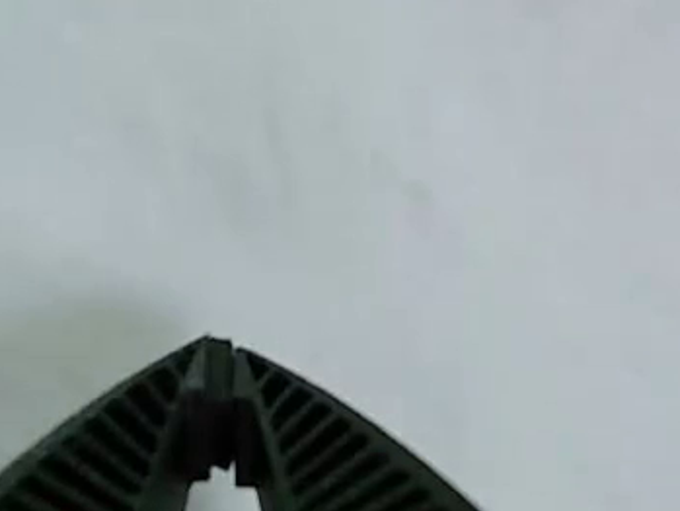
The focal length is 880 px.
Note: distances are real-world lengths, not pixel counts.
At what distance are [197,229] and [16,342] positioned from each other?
35mm

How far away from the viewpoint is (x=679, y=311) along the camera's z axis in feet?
0.49

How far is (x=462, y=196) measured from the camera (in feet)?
0.49

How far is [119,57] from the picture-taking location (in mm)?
151

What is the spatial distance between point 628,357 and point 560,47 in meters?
0.05

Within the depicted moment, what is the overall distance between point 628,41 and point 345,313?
67mm

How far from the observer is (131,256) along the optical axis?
5.75 inches

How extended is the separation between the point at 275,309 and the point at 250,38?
48 millimetres

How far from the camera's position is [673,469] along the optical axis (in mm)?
147

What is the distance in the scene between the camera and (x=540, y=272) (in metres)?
0.15

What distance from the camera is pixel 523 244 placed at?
0.15 m

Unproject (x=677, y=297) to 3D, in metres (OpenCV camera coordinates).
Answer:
(0.055, 0.007, 0.150)

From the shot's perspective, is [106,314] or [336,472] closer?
[336,472]

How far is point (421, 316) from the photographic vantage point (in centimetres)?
14.8

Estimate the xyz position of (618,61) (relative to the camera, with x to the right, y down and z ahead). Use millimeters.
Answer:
(48, -33, 155)

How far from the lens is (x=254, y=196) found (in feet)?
0.49

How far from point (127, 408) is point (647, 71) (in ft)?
0.34

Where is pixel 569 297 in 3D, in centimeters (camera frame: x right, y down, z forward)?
(3.8, 0.7, 14.9)

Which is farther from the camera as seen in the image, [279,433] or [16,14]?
[16,14]

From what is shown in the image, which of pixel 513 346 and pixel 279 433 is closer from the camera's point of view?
pixel 279 433

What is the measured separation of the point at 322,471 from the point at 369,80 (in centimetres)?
7.4
